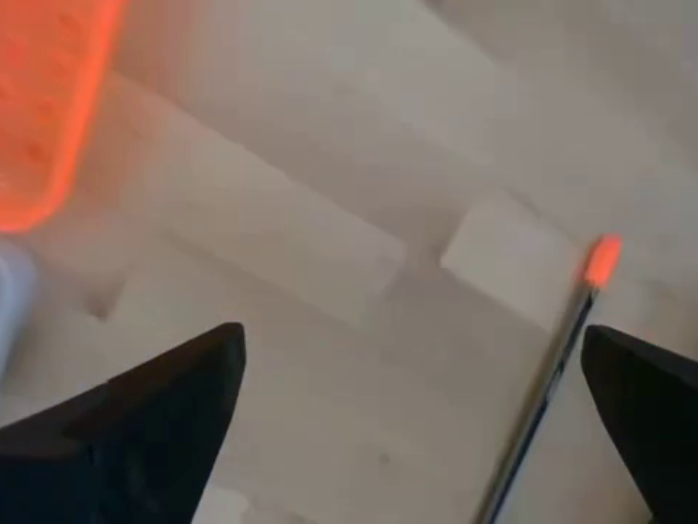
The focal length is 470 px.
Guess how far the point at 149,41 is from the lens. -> Around 19.8 cm.
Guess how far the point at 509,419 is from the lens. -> Around 24.1 cm.
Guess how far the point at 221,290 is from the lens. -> Around 21.7 cm.
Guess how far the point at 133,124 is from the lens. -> Around 20.2 cm.
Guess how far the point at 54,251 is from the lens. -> Around 20.6 cm.
